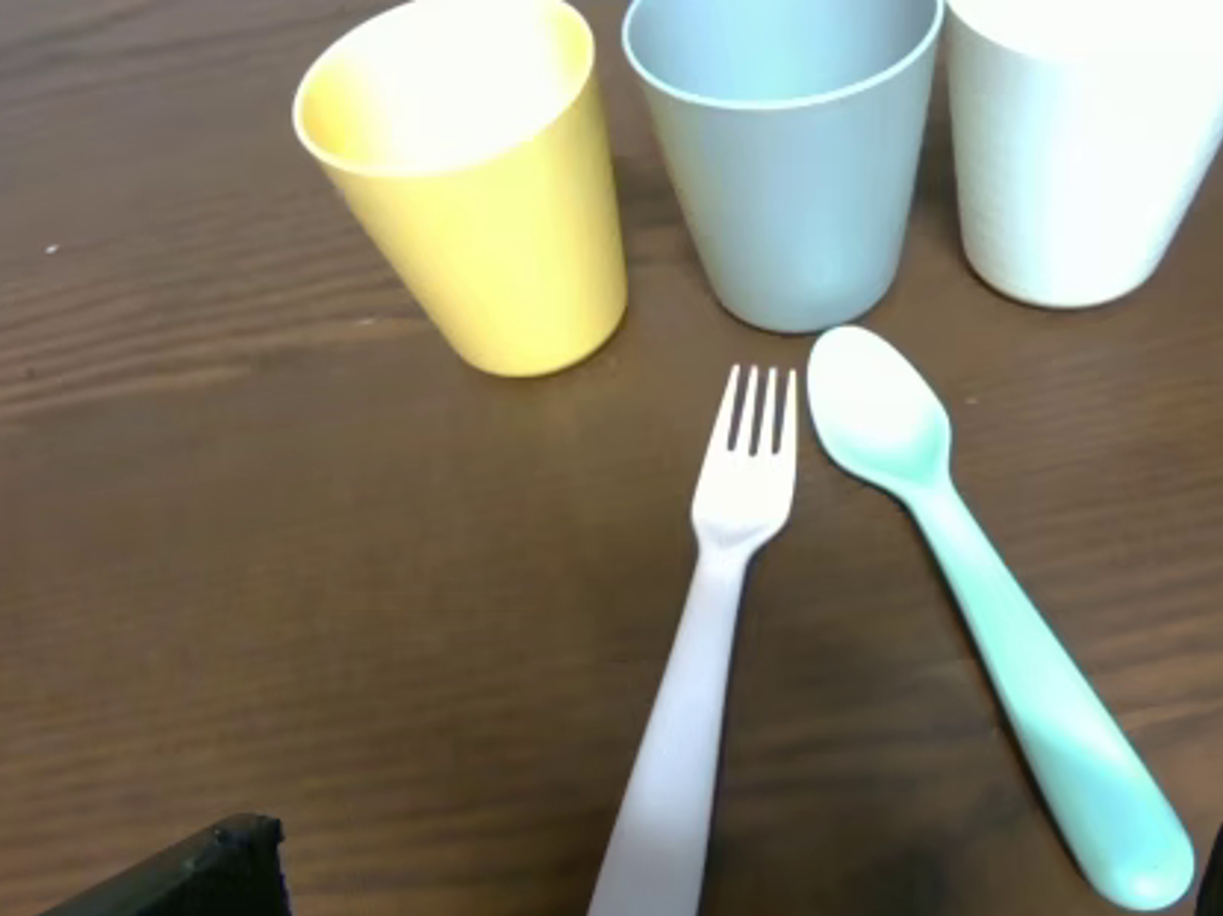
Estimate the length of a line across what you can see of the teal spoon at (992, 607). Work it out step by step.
Actual span ≈ 16.4 cm
Opposite edges: (826, 334), (1171, 900)
Span in the image = sqrt((1171 - 826)^2 + (900 - 334)^2) = 663 px
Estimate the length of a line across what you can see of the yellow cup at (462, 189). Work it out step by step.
Actual span ≈ 6.5 cm
Opposite edges: (348, 206), (608, 169)
Span in the image = sqrt((608 - 348)^2 + (206 - 169)^2) = 263 px
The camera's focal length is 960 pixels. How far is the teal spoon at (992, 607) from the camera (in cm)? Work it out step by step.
Distance from the camera = focal length * actual span / span in the image = 960 * 16.4 / 663 = 23.7 cm
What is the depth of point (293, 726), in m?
0.235
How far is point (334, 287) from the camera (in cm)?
32.4
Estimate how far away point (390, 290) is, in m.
0.319
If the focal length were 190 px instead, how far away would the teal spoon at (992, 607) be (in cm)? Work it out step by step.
Distance from the camera = focal length * actual span / span in the image = 190 * 16.4 / 663 = 4.7 cm
